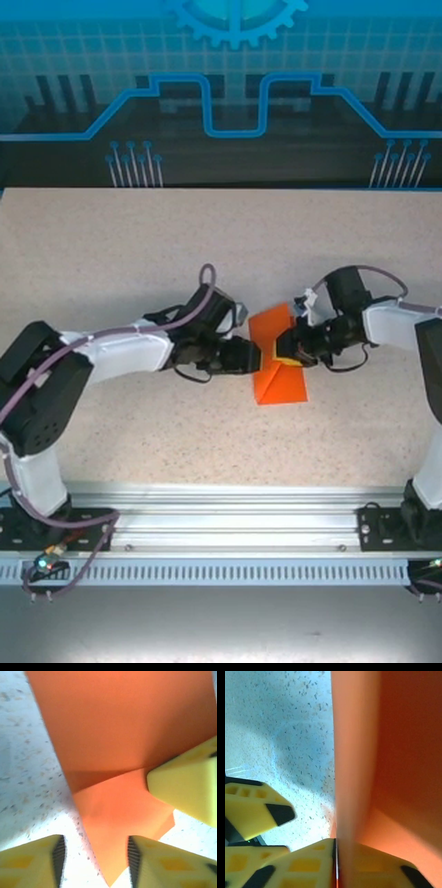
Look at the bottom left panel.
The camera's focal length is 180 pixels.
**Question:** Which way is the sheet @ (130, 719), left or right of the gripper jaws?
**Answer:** Right

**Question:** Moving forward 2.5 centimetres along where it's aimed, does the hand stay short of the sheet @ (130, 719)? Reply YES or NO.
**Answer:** YES

